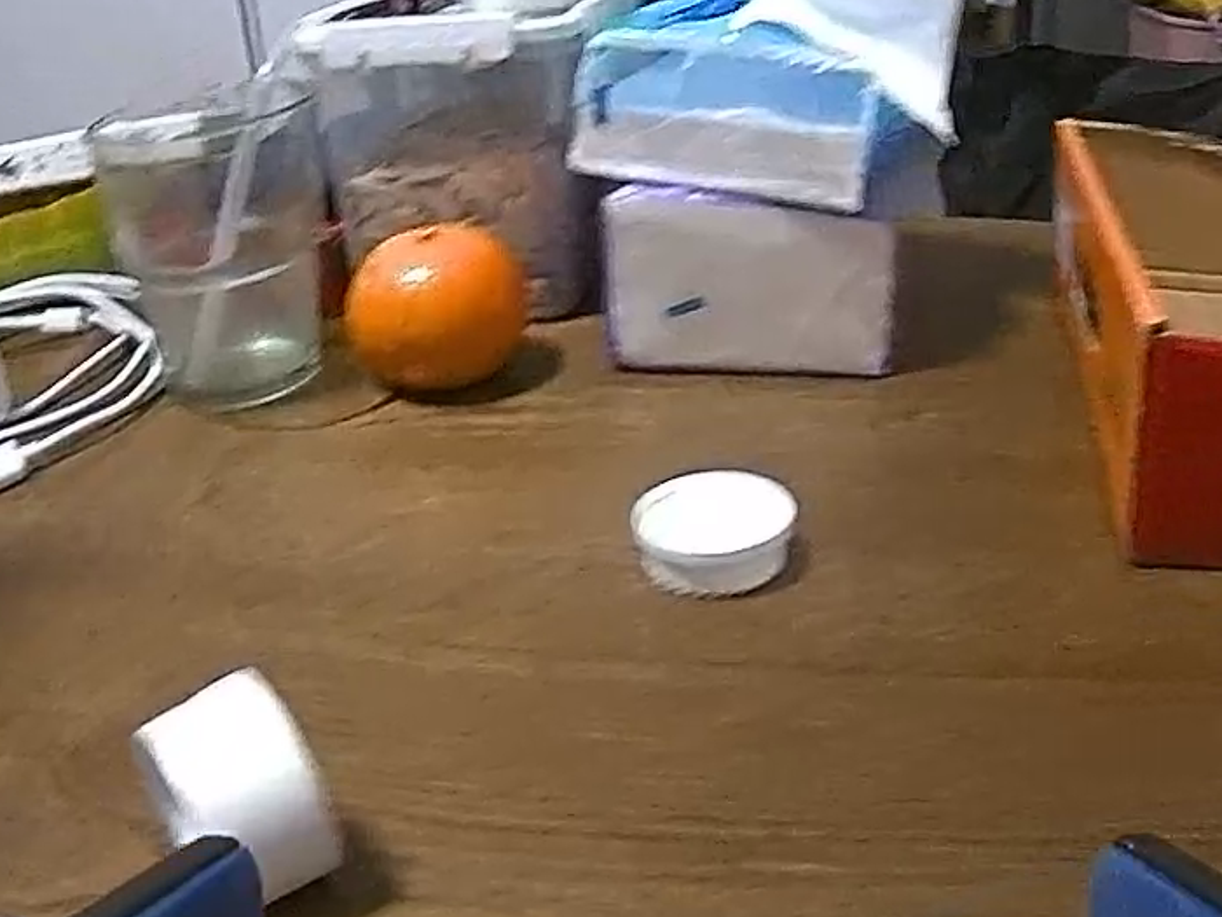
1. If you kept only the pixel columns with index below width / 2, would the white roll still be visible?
yes
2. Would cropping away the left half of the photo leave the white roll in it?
no
